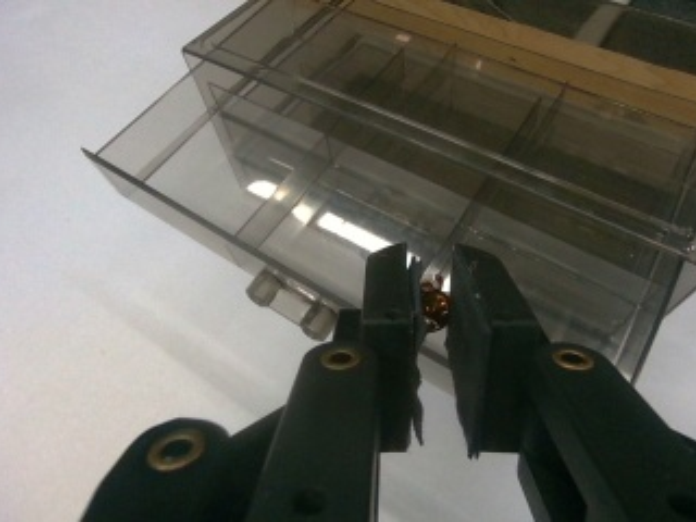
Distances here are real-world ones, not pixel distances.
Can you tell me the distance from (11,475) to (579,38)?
351mm

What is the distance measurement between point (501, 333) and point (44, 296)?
294 millimetres

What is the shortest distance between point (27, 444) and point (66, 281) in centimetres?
9.3

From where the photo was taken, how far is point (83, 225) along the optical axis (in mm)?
312

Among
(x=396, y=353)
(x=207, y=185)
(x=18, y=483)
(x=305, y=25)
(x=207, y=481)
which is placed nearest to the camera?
(x=207, y=481)

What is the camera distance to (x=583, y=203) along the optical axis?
0.157 meters

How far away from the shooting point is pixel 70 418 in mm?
246

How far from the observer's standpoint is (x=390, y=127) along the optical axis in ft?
0.610

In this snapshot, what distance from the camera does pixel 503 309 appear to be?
77 millimetres

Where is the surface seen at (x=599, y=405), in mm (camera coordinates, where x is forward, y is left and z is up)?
(60, -33, -19)

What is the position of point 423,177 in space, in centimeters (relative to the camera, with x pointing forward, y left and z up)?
(19.1, -3.1, 3.4)

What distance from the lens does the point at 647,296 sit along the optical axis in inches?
5.87

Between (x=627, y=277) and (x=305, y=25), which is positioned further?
(x=305, y=25)

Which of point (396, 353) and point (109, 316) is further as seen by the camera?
point (109, 316)

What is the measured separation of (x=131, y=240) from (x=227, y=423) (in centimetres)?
13.6

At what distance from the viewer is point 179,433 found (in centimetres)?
6.2

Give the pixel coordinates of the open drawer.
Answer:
[281,207]

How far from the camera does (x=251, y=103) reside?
226mm
